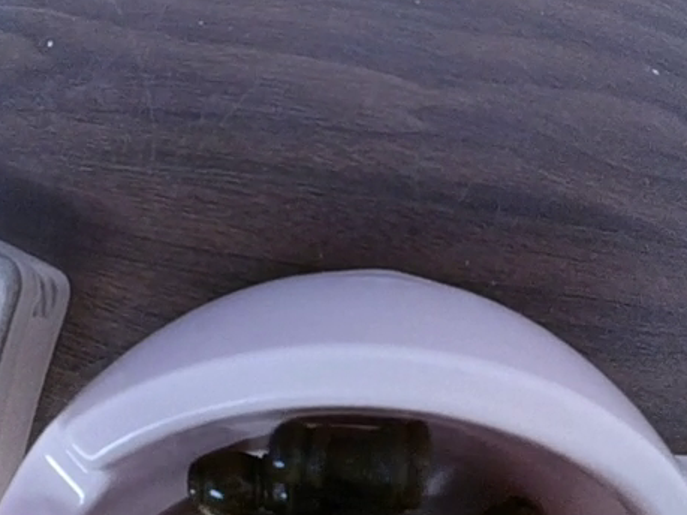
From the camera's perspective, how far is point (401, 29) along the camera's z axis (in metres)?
0.13

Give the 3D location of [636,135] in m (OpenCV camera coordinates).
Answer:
(0.080, -0.033, 0.120)

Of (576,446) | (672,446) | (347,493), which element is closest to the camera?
(576,446)

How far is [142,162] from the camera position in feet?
0.40

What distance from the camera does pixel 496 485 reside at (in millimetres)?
96

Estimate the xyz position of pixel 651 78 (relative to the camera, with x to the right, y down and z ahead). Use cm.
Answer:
(8.9, -5.2, 12.2)

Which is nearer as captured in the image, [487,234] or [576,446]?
[576,446]

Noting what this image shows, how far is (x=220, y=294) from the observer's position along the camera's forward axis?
0.382 ft

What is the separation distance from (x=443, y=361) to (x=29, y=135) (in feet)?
0.43

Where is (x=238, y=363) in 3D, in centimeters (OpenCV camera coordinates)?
(-1.4, 1.4, 6.4)

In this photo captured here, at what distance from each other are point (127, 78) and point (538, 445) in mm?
131

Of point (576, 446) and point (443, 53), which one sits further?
point (443, 53)

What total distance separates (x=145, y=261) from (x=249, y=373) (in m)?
0.07

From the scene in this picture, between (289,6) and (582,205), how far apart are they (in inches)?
3.69

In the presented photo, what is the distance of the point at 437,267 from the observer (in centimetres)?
11.6

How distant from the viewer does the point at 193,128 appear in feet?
0.41

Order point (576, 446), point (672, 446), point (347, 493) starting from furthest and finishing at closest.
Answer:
point (672, 446), point (347, 493), point (576, 446)

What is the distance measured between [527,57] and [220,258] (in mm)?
96

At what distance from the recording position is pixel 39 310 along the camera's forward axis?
105mm

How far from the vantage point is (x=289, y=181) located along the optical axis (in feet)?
0.39

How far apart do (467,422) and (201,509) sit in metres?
0.05

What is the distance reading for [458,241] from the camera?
117mm

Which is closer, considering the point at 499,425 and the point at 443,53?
the point at 499,425
